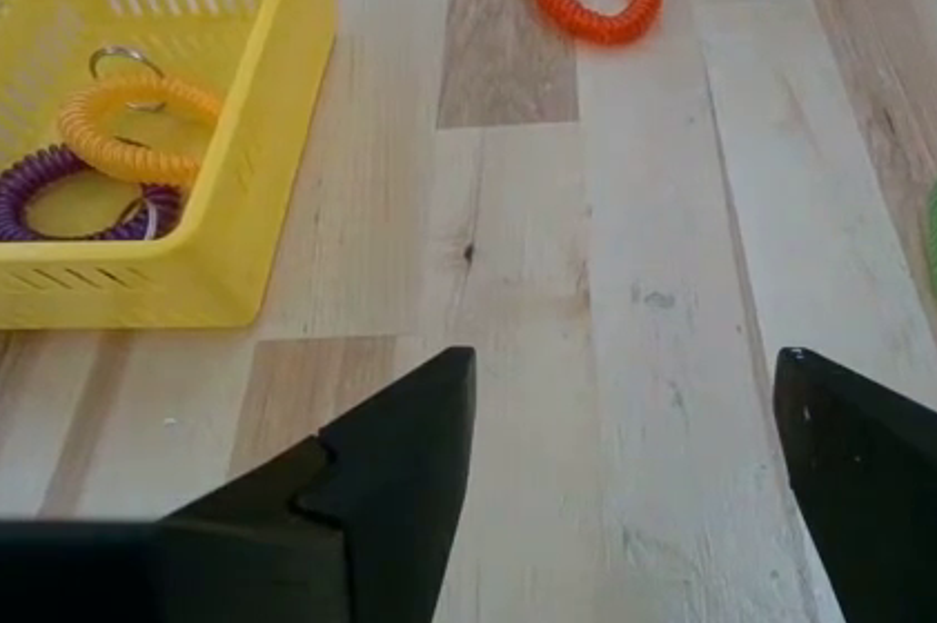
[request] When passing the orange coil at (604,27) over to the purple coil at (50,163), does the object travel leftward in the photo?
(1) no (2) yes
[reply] (2)
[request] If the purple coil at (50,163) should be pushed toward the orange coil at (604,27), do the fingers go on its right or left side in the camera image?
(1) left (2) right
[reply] (1)
